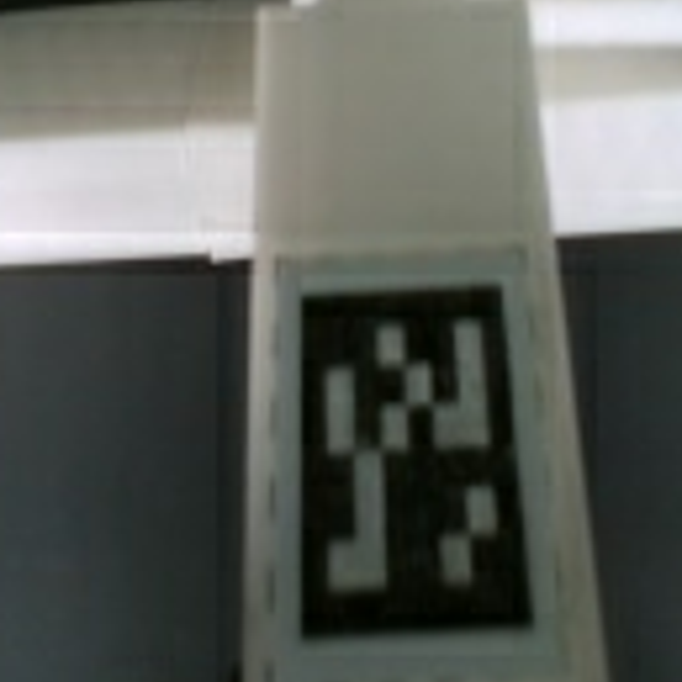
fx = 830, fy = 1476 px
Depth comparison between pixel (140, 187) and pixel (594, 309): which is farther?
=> pixel (594, 309)
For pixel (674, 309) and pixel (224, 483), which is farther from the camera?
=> pixel (224, 483)
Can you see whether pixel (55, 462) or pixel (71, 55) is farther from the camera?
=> pixel (55, 462)
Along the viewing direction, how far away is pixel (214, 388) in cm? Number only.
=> 26
